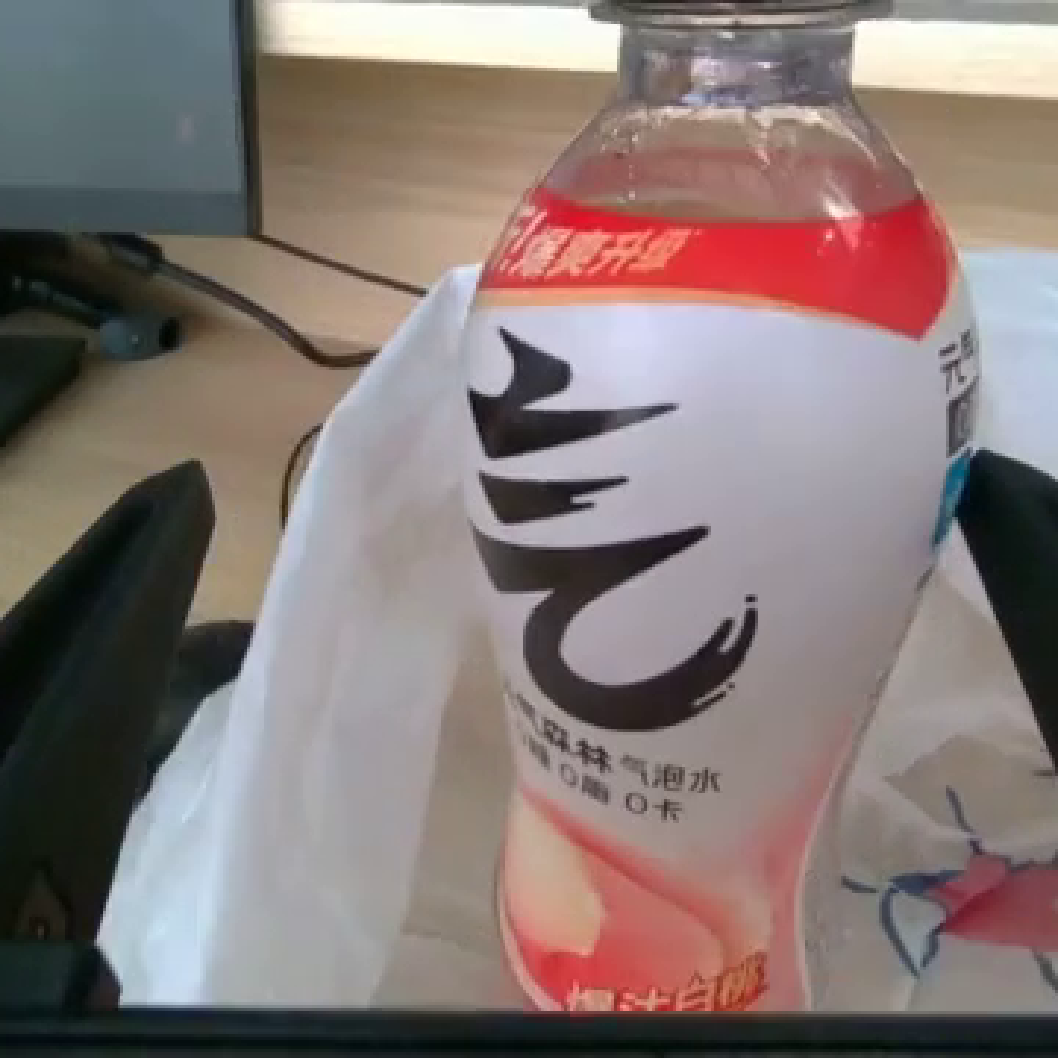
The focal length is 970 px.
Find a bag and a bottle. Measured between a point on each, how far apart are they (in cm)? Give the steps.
Bag: at (330, 794), depth ~ 17.3 cm
Bottle: at (715, 589), depth ~ 11.4 cm
Difference in the image plane ~ 6.9 cm
Depth difference = 17.3 - 11.4 = 5.9 cm
Distance = sqrt(difference in the image plane**2 + depth difference**2) = sqrt(6.9**2 + 5.9**2) = 9.1 cm
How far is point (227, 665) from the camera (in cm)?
27.0
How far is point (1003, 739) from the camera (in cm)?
26.1
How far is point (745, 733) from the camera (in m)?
0.13
